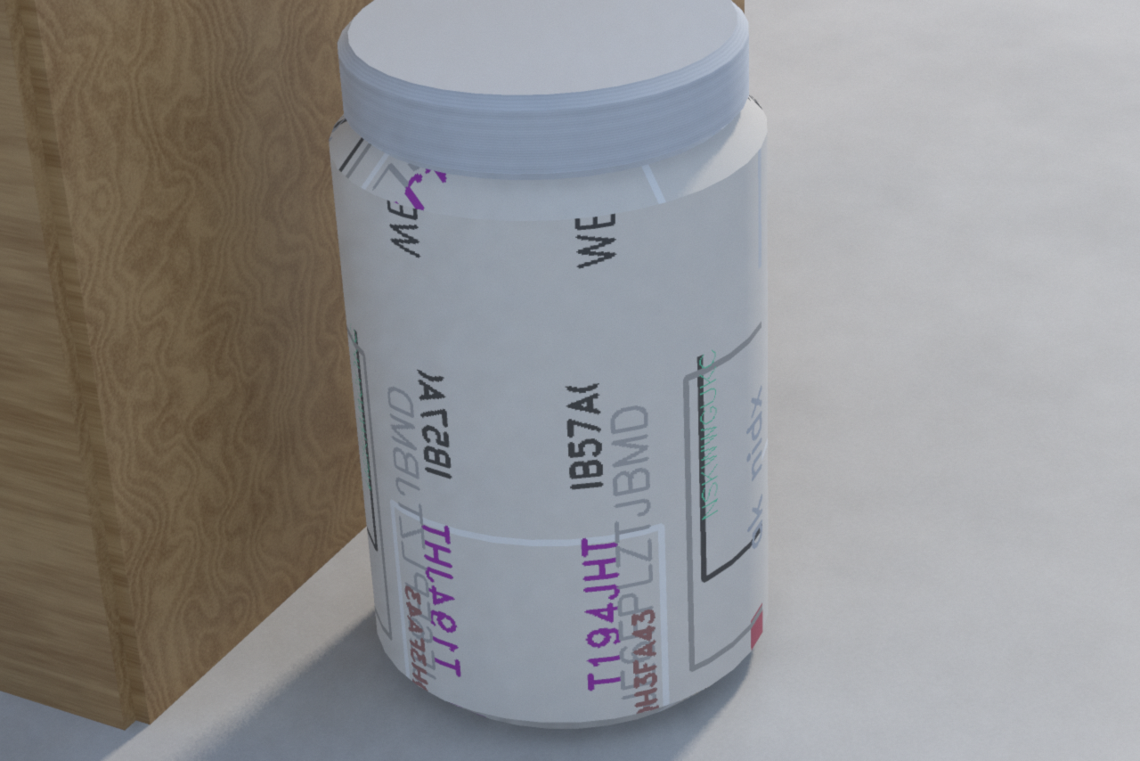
1. Compute the depth of the jar at <557, 347> in camera coordinates.
39.4 centimetres
2. How far apart are pixel <918, 359> and the jar at <557, 347> in real space, point to point?
18.8 centimetres
3. How far do you reckon pixel <341, 585> is from pixel <619, 102>?
14.9 centimetres
4. What depth does the camera see pixel <702, 651> at?
43.5 centimetres
